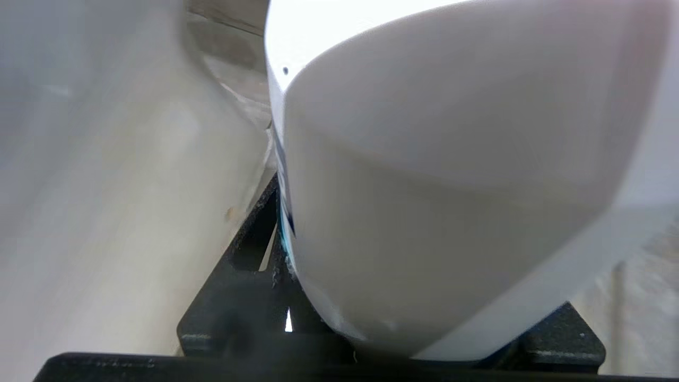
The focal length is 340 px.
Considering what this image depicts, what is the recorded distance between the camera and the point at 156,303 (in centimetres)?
28.7

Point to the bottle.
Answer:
(450, 158)

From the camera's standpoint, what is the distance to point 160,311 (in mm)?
295

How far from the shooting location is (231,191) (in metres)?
0.37

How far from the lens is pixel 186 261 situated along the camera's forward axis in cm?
31.6
